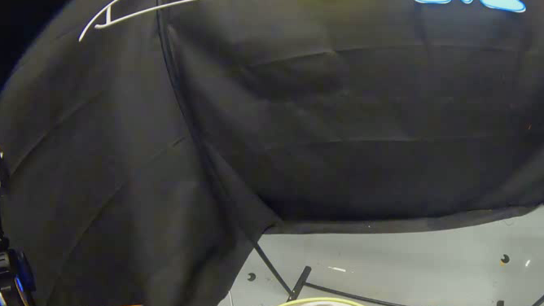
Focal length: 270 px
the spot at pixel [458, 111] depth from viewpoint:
70.2cm.
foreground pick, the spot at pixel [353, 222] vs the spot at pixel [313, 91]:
The spot at pixel [313, 91].
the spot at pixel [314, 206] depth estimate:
119.0cm.
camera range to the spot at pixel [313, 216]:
124.5cm.
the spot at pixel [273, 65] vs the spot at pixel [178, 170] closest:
The spot at pixel [273, 65].
